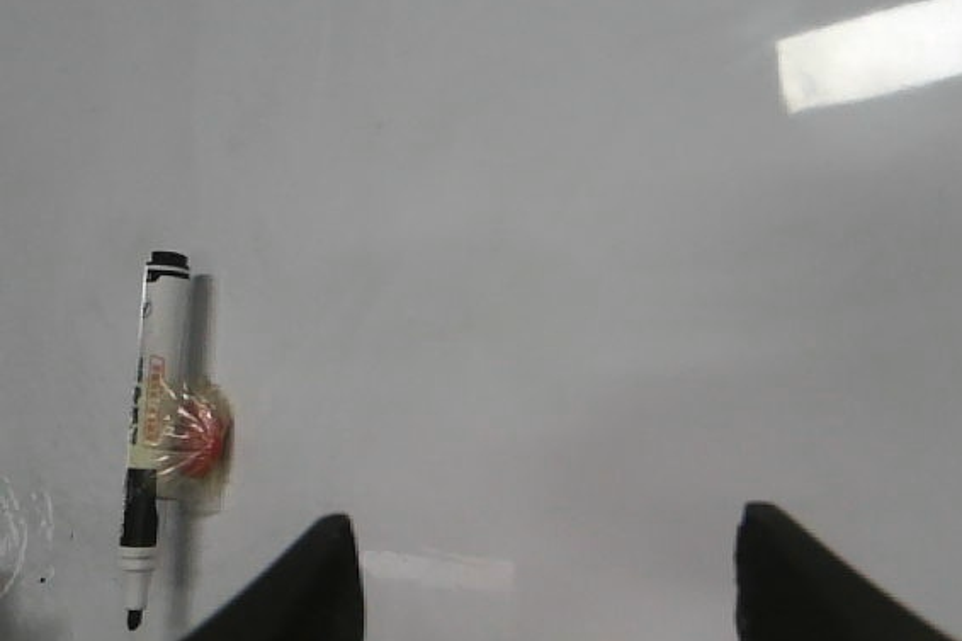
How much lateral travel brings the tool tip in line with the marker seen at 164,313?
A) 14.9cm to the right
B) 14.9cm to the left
B
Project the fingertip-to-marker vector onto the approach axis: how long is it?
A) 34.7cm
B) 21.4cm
B
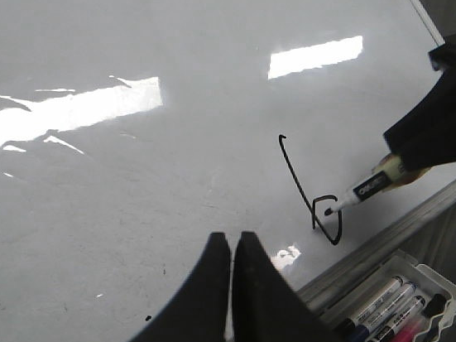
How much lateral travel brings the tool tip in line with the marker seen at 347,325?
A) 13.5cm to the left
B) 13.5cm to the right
B
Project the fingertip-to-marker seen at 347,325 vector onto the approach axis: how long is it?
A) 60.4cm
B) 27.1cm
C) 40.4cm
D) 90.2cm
B
